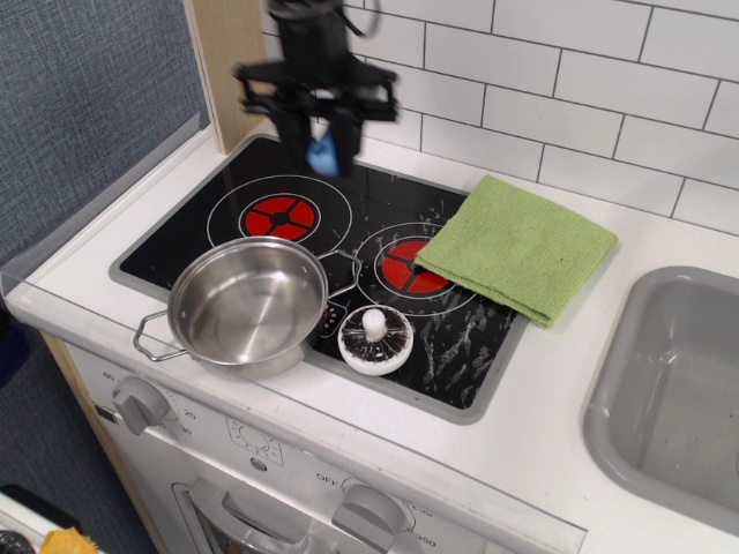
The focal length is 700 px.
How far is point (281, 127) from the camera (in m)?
0.443
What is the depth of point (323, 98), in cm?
44.1
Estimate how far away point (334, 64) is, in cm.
42.0
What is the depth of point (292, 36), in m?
0.400
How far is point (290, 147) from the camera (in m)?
0.453
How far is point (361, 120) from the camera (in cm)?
43.6
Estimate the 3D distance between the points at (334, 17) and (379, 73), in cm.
4.1
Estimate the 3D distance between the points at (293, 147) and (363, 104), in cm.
5.4
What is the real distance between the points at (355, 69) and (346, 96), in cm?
1.7
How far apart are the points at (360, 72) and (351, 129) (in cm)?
3.5
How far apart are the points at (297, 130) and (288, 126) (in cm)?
1.0
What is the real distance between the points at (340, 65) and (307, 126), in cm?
5.3
